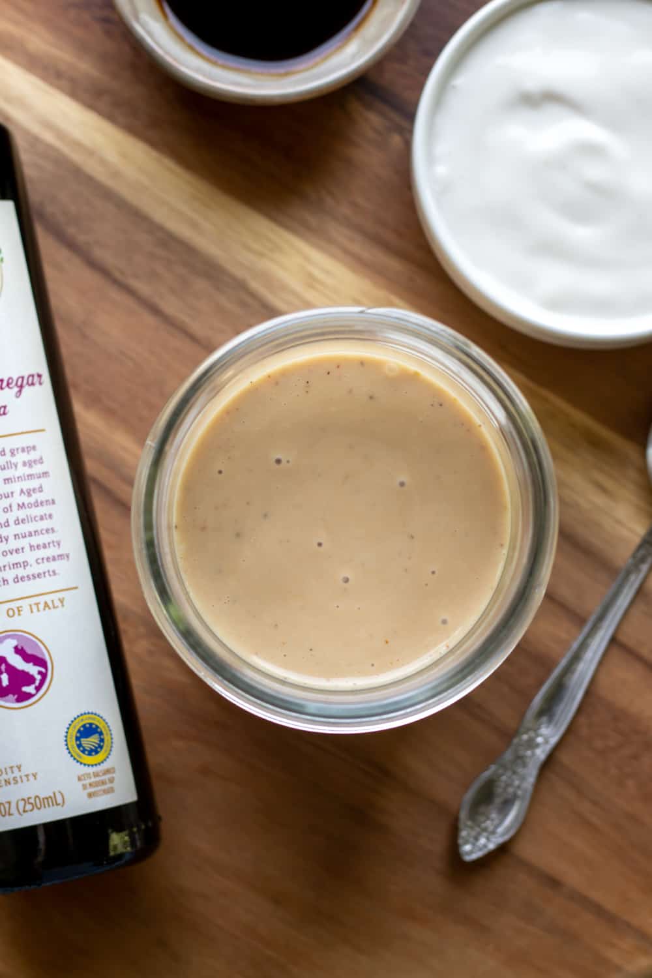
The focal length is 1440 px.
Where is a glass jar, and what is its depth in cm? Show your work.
Location: (519, 549)
Opposite edges: (199, 675), (499, 367)
Span in the image = √((499 − 199)² + (675 − 367)²) = 430 px
Real span ≈ 9.1 cm
Distance from the camera = focal length × real span / span in the image = 1440 × 9.1 / 430 = 30.5 cm
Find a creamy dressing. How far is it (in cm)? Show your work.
Location: (341, 518)
Opposite edges: (197, 609), (491, 424)
Span in the image = √((491 − 197)² + (609 − 424)²) = 347 px
Real span ≈ 7.3 cm
Distance from the camera = focal length × real span / span in the image = 1440 × 7.3 / 347 = 30.3 cm
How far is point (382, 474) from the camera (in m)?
0.304
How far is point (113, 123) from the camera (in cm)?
33.2
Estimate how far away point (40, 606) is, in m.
0.295
